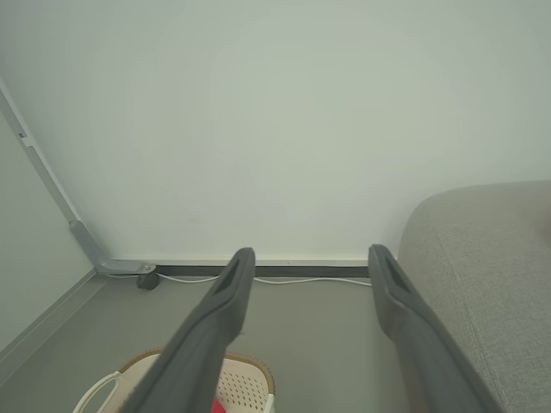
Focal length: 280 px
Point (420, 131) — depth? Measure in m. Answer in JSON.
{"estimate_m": 0.585}
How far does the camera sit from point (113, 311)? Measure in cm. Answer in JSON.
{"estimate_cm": 89.7}
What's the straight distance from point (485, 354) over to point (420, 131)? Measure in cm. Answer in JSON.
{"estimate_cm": 48.6}
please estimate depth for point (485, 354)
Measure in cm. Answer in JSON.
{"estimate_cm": 22.0}
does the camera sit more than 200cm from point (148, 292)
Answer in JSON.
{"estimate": false}
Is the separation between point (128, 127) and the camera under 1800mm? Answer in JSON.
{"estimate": true}
